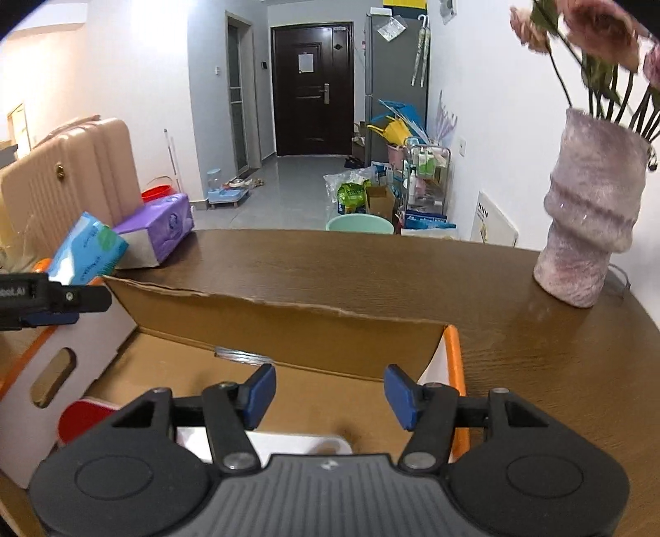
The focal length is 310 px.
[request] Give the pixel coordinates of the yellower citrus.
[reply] I'd need a view that shows the yellower citrus, and this one doesn't.
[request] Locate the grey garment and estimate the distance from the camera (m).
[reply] I can't find the grey garment in this picture.
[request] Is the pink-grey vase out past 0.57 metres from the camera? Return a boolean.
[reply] false
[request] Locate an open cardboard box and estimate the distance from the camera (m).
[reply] (288, 330), 0.235 metres
